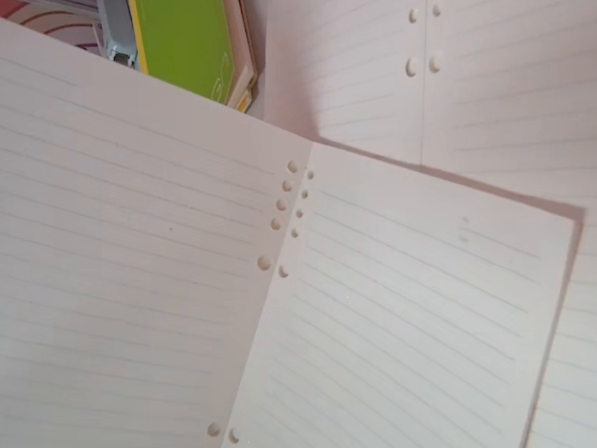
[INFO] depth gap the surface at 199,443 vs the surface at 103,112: 2.0 inches.
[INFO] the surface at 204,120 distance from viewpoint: 10.5 inches.
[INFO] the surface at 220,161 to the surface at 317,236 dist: 2.4 inches.
